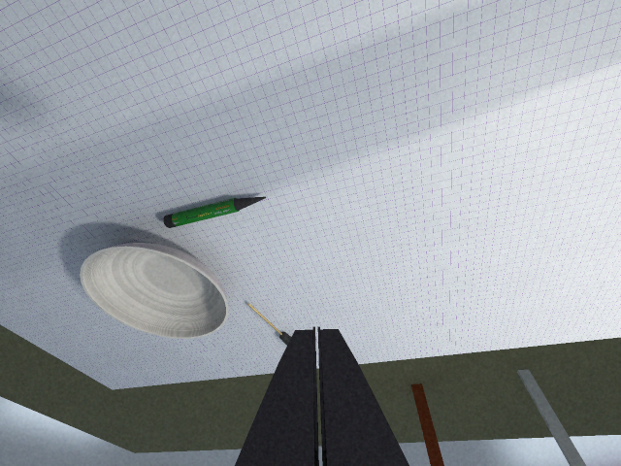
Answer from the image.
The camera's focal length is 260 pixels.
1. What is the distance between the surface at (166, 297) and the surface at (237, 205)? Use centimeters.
20.1 cm
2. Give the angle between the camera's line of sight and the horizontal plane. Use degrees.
52 degrees
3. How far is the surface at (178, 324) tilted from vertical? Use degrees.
36 degrees
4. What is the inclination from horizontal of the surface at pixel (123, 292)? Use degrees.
44 degrees
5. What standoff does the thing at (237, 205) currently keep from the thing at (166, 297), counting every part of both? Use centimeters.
2.0 cm
